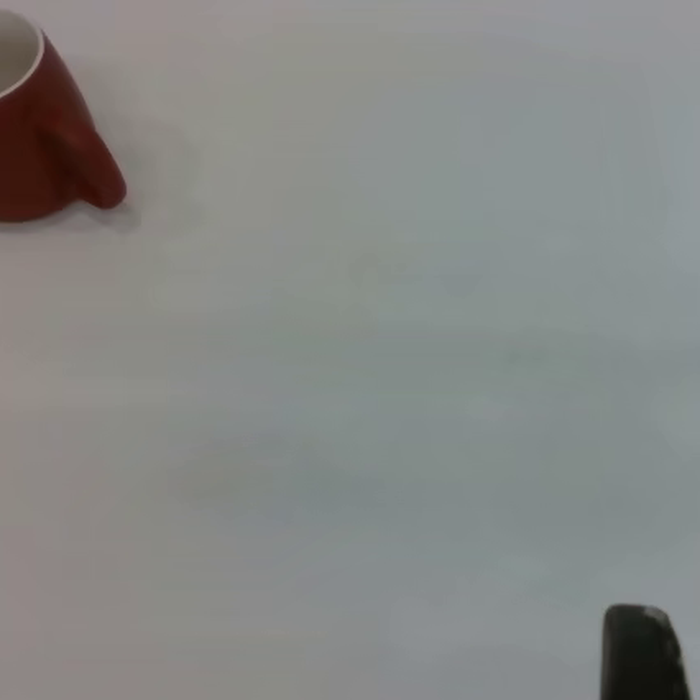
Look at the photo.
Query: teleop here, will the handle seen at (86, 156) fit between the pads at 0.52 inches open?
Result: nope
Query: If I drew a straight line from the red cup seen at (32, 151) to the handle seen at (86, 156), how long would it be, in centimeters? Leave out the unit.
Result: 2.7
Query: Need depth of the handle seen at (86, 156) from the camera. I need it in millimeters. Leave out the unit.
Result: 534
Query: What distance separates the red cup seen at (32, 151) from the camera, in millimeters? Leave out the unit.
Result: 529
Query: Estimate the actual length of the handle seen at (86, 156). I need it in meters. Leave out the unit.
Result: 0.057
